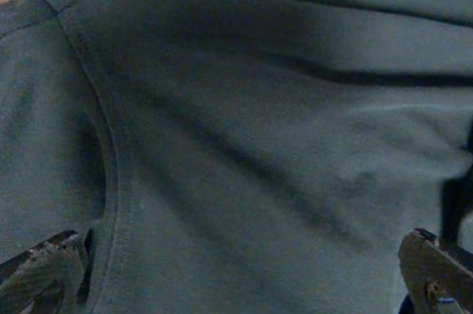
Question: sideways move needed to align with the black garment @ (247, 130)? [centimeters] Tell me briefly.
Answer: Approximately 0.2 cm right.

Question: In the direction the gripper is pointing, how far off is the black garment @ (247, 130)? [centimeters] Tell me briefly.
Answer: Around 10.0 cm to go.

